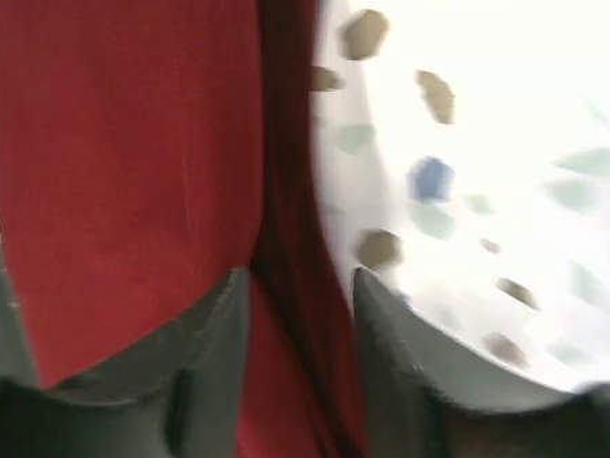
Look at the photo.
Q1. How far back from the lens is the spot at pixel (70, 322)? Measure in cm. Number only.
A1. 26

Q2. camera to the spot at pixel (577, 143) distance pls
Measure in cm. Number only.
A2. 14

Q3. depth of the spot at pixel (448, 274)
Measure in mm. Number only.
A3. 174

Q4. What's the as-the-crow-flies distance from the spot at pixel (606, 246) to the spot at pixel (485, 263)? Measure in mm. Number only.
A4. 34

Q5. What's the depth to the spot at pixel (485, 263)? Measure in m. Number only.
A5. 0.16

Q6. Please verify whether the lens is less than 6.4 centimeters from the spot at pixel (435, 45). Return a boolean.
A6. False

